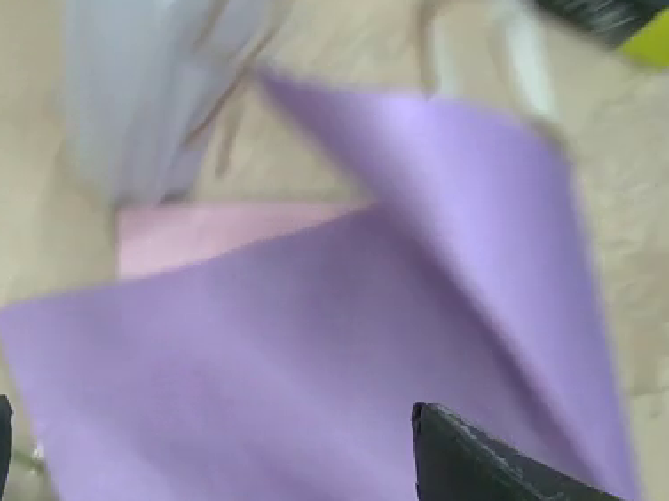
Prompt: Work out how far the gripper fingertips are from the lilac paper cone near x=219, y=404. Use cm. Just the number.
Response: 24.1

